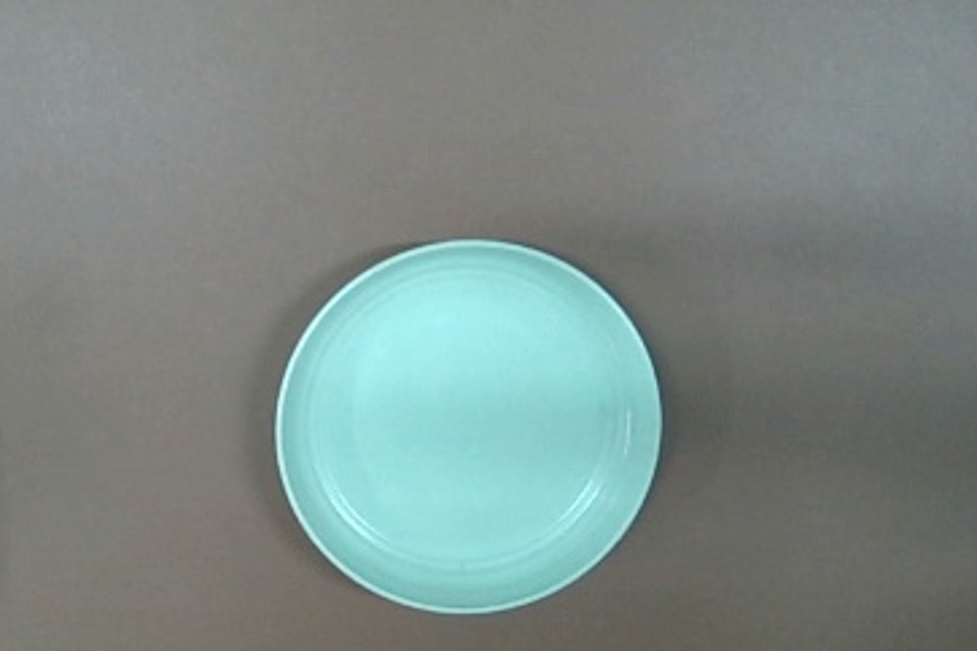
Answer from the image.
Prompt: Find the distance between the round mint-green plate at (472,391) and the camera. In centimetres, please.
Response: 55.3

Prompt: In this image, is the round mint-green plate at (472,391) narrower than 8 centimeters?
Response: nope

